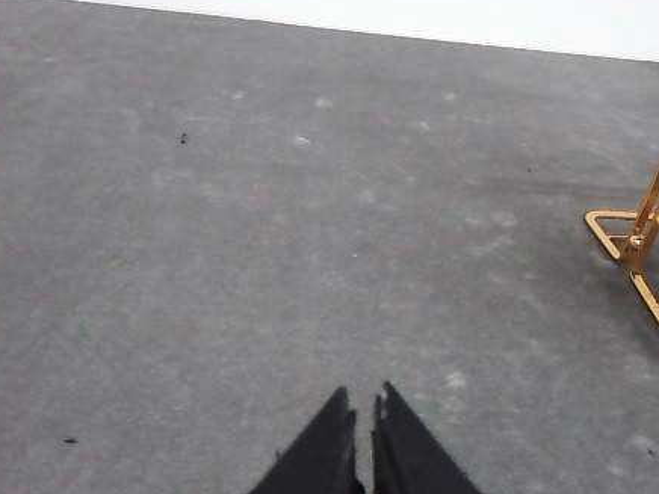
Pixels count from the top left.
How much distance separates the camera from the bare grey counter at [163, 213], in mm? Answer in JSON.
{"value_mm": 380}
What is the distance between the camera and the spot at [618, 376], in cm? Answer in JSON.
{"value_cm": 30.5}
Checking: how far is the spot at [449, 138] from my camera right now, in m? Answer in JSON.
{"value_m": 0.508}
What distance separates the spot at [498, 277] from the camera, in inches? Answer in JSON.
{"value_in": 14.3}
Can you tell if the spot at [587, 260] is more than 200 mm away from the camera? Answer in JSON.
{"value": true}
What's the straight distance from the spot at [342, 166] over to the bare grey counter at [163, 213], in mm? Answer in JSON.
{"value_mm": 126}
